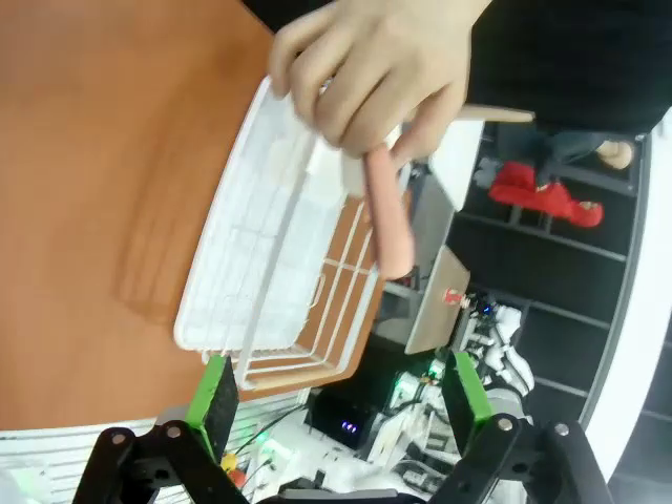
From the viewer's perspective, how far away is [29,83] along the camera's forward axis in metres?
0.25

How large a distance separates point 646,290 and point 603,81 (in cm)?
401.3

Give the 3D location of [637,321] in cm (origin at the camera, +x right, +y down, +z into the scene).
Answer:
(321.9, 68.0, 309.9)

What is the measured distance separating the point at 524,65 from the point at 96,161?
62.7 centimetres

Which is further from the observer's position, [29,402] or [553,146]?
[553,146]

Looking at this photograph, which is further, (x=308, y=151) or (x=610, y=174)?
(x=610, y=174)

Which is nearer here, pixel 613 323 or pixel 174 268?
pixel 174 268

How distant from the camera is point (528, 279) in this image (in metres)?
4.38

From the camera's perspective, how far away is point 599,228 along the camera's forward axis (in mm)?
3941

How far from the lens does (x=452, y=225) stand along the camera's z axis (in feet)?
16.87

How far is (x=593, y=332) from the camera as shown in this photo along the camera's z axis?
371.6 centimetres

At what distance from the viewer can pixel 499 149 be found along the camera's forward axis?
2.25 m

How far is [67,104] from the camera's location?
11.52 inches

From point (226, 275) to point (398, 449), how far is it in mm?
2315

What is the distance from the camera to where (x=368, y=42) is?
0.735ft

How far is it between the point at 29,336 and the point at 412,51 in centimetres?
44.9

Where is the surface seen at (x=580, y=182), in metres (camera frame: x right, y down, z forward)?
(3.219, -0.997, 4.223)

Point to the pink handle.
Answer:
(383, 210)
